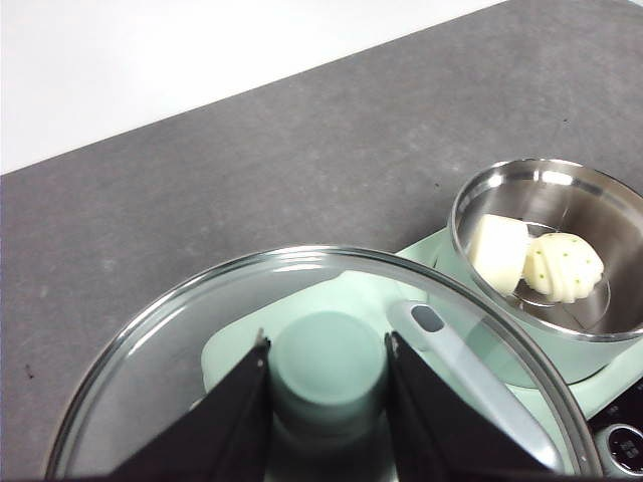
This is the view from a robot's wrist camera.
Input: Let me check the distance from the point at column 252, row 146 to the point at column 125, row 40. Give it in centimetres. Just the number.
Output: 18.0
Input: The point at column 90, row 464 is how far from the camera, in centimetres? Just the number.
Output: 13.7
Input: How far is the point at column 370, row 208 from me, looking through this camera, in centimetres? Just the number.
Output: 52.3
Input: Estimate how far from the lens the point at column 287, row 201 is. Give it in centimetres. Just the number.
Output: 52.8
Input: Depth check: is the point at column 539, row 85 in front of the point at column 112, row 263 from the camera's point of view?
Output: No.
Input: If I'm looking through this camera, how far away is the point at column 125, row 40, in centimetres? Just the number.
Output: 50.9
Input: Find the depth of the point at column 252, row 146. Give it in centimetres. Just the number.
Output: 58.4
